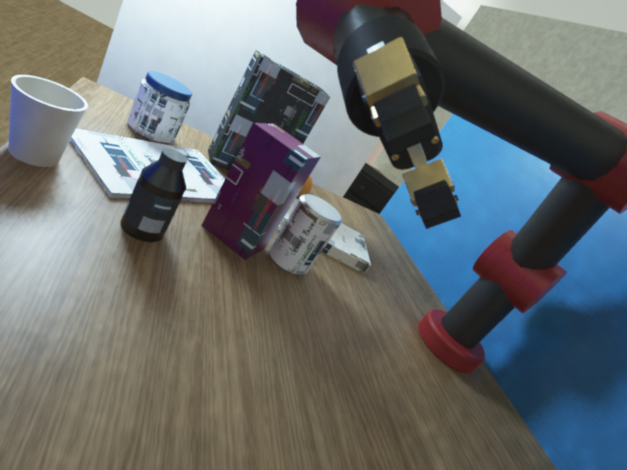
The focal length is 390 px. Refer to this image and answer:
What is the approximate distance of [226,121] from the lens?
2.570 ft

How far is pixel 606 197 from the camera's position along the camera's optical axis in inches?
18.91

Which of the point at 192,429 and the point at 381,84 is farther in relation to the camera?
the point at 192,429

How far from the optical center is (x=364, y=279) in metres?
0.743

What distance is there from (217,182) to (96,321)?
1.297 ft

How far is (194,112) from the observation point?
1.170m

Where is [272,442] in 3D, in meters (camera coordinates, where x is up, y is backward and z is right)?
(-0.189, -0.358, -0.037)

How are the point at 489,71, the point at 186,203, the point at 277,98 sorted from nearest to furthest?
the point at 489,71 < the point at 186,203 < the point at 277,98

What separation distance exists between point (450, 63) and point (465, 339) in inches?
17.79

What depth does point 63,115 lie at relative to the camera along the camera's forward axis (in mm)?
468

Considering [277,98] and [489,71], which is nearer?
[489,71]

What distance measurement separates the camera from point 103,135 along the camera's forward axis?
2.074 ft

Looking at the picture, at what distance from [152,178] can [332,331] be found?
30.6cm

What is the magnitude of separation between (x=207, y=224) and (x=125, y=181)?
0.128 m

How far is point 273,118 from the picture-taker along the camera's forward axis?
30.67 inches

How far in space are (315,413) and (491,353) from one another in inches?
17.51

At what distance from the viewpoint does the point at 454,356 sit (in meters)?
0.633

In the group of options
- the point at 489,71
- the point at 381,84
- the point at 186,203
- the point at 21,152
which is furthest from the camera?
the point at 186,203

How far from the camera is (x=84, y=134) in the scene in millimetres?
603

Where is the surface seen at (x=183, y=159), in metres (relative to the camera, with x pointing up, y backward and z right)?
(0.090, -0.469, -0.154)

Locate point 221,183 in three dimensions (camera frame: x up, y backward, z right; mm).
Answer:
(94, -723, -169)

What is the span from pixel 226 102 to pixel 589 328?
1.038 meters
